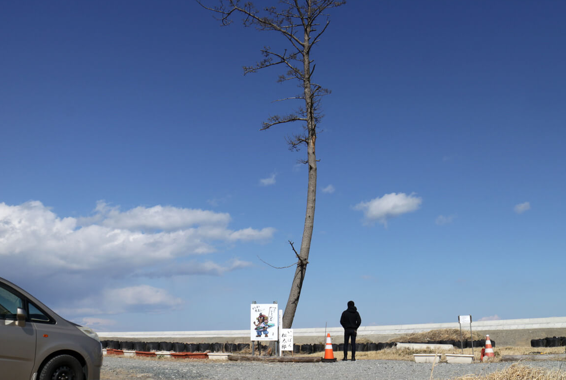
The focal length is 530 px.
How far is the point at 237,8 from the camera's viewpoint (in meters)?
21.0

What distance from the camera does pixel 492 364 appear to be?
463 inches

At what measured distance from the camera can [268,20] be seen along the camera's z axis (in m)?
21.3

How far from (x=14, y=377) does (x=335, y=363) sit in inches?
329

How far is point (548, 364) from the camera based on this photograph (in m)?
11.0

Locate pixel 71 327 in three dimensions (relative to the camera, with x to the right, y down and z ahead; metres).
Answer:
(-3.40, 2.21, 8.59)

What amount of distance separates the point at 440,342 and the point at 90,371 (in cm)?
1706

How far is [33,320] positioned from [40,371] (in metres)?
0.76

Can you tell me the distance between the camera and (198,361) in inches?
589

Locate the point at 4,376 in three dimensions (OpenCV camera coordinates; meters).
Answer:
(-3.95, 2.65, 7.60)

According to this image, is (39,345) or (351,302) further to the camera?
(351,302)

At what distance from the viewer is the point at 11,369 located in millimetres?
7664

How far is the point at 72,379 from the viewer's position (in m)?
8.28

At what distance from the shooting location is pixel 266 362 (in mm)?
14749

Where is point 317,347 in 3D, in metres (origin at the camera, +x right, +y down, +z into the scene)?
(1.45, 6.64, 22.21)

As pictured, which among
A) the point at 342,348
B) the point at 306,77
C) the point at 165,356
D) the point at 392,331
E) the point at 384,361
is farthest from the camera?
the point at 392,331

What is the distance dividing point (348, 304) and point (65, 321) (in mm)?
9384

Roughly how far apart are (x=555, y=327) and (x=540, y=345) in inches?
318

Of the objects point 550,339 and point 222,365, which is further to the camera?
point 550,339

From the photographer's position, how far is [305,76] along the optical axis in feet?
68.3

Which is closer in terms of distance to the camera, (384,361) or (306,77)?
(384,361)

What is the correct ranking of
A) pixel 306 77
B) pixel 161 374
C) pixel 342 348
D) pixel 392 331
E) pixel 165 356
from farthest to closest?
pixel 392 331 → pixel 342 348 → pixel 306 77 → pixel 165 356 → pixel 161 374

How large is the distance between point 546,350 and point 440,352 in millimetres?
3481
